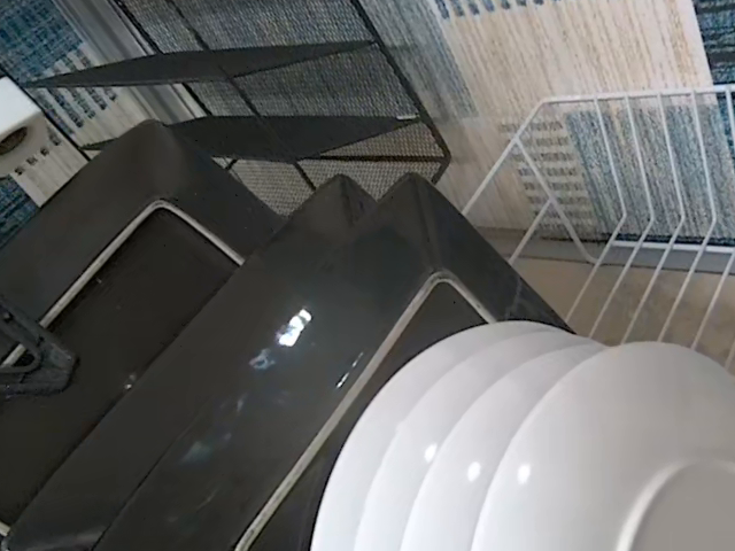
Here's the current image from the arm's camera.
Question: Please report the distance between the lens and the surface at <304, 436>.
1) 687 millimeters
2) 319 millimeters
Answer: 2

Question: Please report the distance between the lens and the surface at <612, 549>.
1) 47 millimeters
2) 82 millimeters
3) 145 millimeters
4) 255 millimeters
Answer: 4

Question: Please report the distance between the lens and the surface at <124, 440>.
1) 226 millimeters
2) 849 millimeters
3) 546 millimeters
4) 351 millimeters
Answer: 4

